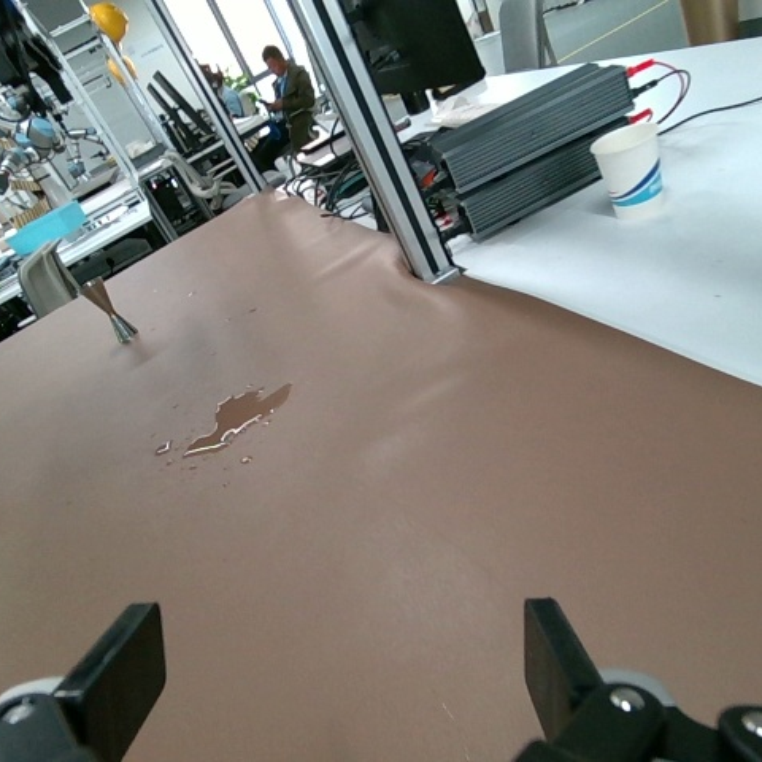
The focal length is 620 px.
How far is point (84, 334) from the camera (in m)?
1.305
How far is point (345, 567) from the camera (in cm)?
42.8
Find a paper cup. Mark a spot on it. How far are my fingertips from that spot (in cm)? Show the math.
Where the fingertips would meet: pixel (345, 607), depth ~ 16.4 cm
Paper cup: pixel (631, 165), depth ~ 63.7 cm
Forward = object depth - fingertip depth = 63.7 - 16.4 = 47.3 cm
Right of the fingertips ~ 26.6 cm
Down from the fingertips ~ -28.7 cm
Total distance = sqrt(forward**2 + right**2 + down**2) = sqrt(47.3**2 + 26.6**2 + (-28.7)**2) = 61.4 cm
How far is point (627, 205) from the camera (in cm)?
66.6
